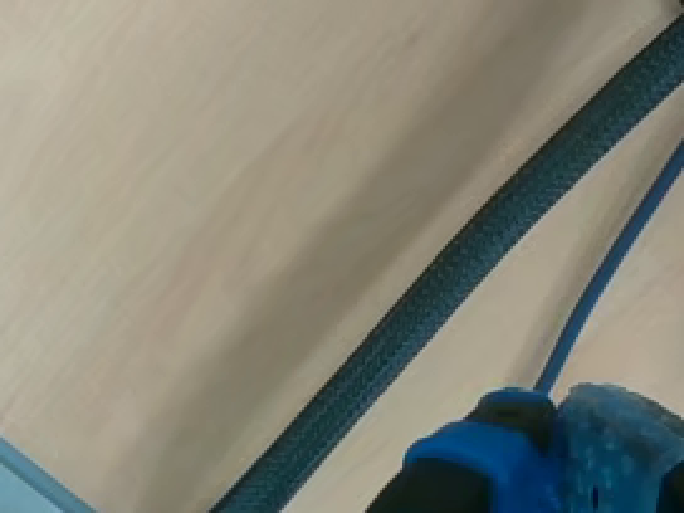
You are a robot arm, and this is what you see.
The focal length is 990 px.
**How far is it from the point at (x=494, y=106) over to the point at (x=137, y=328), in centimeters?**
It comes to 12.4 cm.

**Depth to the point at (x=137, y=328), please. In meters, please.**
I'd say 0.301 m.

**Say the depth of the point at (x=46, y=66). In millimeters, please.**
Approximately 284 mm.

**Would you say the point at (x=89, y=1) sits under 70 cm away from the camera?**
Yes

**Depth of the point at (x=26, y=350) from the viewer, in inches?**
About 11.8 in from the camera.

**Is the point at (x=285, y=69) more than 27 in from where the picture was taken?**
No

